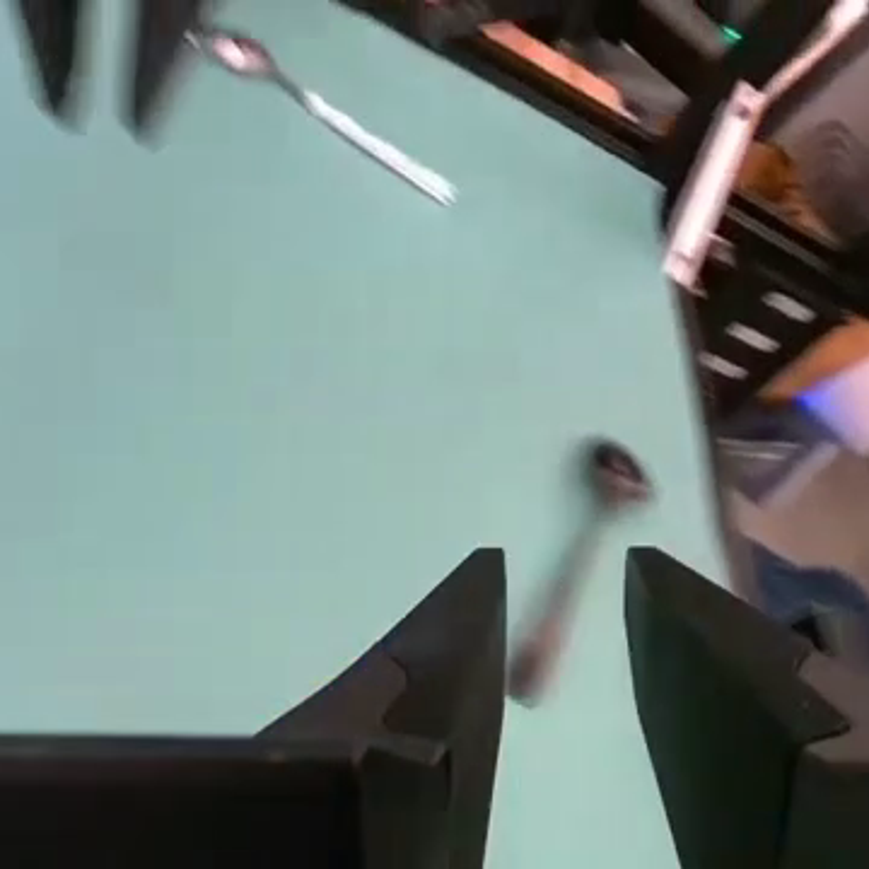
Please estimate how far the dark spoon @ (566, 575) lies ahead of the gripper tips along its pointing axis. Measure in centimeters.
Approx. 21.4 cm.
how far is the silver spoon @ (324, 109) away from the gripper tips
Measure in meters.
0.430 m.
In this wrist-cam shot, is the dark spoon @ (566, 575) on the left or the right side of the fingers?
My answer: right.
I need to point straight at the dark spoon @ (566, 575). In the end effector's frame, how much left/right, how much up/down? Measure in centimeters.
It's 2.3 cm right and 12.1 cm down.
